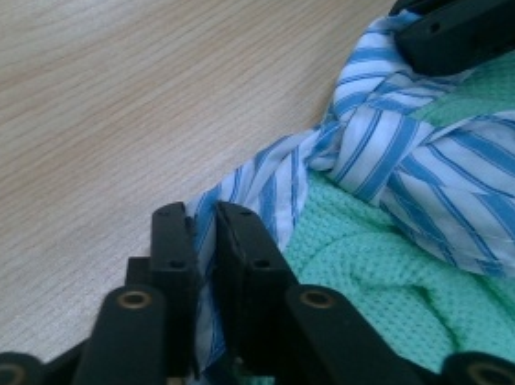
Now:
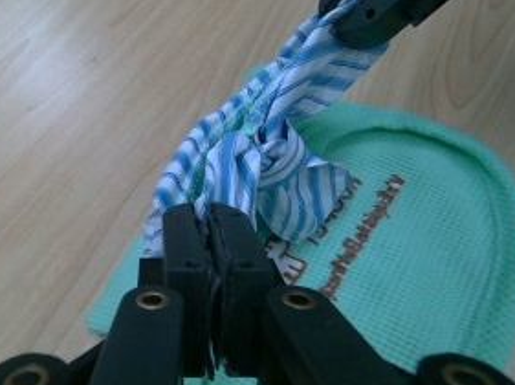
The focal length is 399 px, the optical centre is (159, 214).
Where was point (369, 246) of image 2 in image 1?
out of view
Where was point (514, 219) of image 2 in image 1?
out of view
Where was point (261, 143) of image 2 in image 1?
moved
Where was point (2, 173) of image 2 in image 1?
[140, 14]
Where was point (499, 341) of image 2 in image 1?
out of view
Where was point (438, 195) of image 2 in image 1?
out of view
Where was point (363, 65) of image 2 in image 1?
moved
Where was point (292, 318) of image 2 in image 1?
on the gripper
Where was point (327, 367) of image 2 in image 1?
on the gripper
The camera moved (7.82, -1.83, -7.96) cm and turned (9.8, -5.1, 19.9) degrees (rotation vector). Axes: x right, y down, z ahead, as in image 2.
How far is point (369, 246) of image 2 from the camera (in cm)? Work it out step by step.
Same point in image 1: out of view, so can't triangulate
Depth by eye ≈ 17.7 cm
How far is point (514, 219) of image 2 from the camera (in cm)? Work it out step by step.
Same point in image 1: out of view, so can't triangulate
Depth by eye ≈ 17.3 cm
